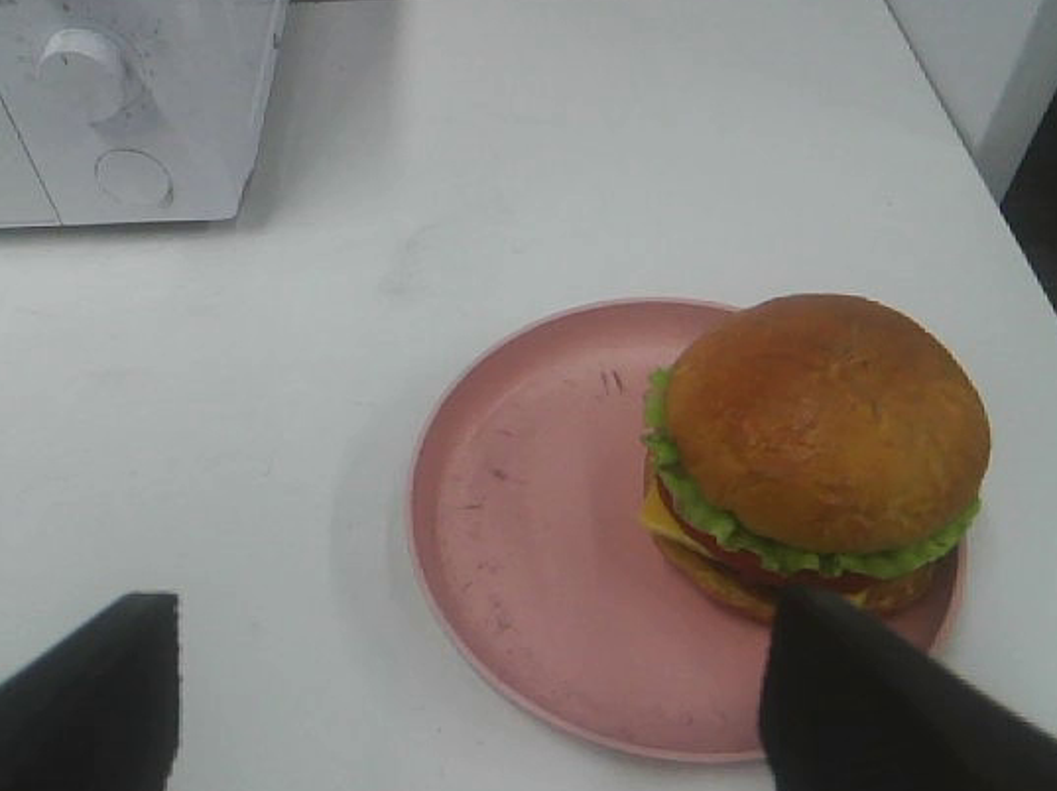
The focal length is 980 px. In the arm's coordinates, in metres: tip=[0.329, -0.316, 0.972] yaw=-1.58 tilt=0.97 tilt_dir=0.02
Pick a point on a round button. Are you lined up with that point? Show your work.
Round button: at (132, 178)
Spot straight below the gripper: below the image
Offset right in the image ~ -0.171 m
Offset up in the image ~ 0.331 m
Image right, in the arm's axes = (cos(yaw), sin(yaw)) = (cos(-1.58), sin(-1.58)) = (-0.009, -1.000)
Image up, in the arm's axes = (-sin(yaw), cos(yaw)) = (1.000, -0.009)
Move = offset right * image right + offset up * image up = -0.171 * (-0.009, -1.000) + 0.331 * (1.000, -0.009) = (0.333, 0.168) m
Target = tip + move = (0.329, -0.316) + (0.333, 0.168) = (0.662, -0.148) m
Length of the move = sqrt(0.333**2 + 0.168**2) = 0.373 m
Lined up (within 0.02 m)? 0.373 >= 0.02, so no
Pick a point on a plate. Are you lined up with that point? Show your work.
Plate: at (548, 585)
Spot straight below the gripper: below the image
Offset right in the image ~ 0.025 m
Offset up in the image ~ 0.118 m
Image right, in the arm's axes = (cos(yaw), sin(yaw)) = (cos(-1.58), sin(-1.58)) = (-0.009, -1.000)
Image up, in the arm's axes = (-sin(yaw), cos(yaw)) = (1.000, -0.009)
Move = offset right * image right + offset up * image up = 0.025 * (-0.009, -1.000) + 0.118 * (1.000, -0.009) = (0.118, -0.026) m
Target = tip + move = (0.329, -0.316) + (0.118, -0.026) = (0.447, -0.342) m
Length of the move = sqrt(0.118**2 + (-0.026)**2) = 0.121 m
Lined up (within 0.02 m)? 0.121 >= 0.02, so no
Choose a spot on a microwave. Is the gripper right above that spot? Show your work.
Microwave: at (14, 97)
Spot straight below the gripper: below the image
Offset right in the image ~ -0.211 m
Offset up in the image ~ 0.335 m
Image right, in the arm's axes = (cos(yaw), sin(yaw)) = (cos(-1.58), sin(-1.58)) = (-0.009, -1.000)
Image up, in the arm's axes = (-sin(yaw), cos(yaw)) = (1.000, -0.009)
Move = offset right * image right + offset up * image up = -0.211 * (-0.009, -1.000) + 0.335 * (1.000, -0.009) = (0.337, 0.208) m
Target = tip + move = (0.329, -0.316) + (0.337, 0.208) = (0.666, -0.108) m
Length of the move = sqrt(0.337**2 + 0.208**2) = 0.396 m
Lined up (within 0.02 m)? 0.396 >= 0.02, so no
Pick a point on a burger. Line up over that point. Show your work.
Burger: at (815, 441)
Spot straight below the gripper: below the image
Offset right in the image ~ 0.108 m
Offset up in the image ~ 0.127 m
Image right, in the arm's axes = (cos(yaw), sin(yaw)) = (cos(-1.58), sin(-1.58)) = (-0.009, -1.000)
Image up, in the arm's axes = (-sin(yaw), cos(yaw)) = (1.000, -0.009)
Move = offset right * image right + offset up * image up = 0.108 * (-0.009, -1.000) + 0.127 * (1.000, -0.009) = (0.126, -0.109) m
Target = tip + move = (0.329, -0.316) + (0.126, -0.109) = (0.455, -0.425) m
Length of the move = sqrt(0.126**2 + (-0.109)**2) = 0.167 m
Lined up already (within 0.02 m)? 0.167 >= 0.02, so no
